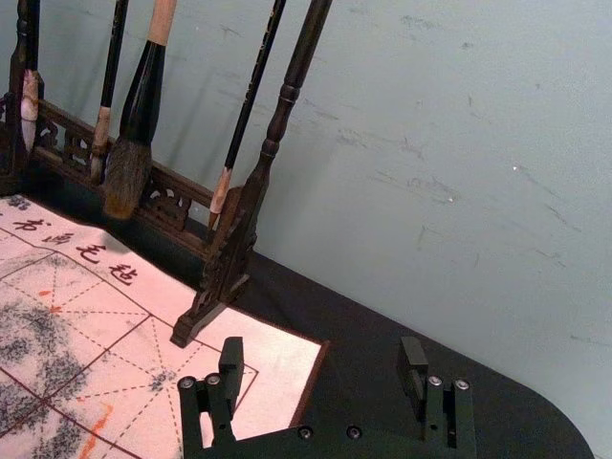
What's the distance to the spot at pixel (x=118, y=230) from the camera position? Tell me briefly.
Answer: It's 382 millimetres away.
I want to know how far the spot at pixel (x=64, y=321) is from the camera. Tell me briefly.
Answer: It's about 268 millimetres away.
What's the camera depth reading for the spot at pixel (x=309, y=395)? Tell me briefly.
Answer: Close to 292 millimetres.
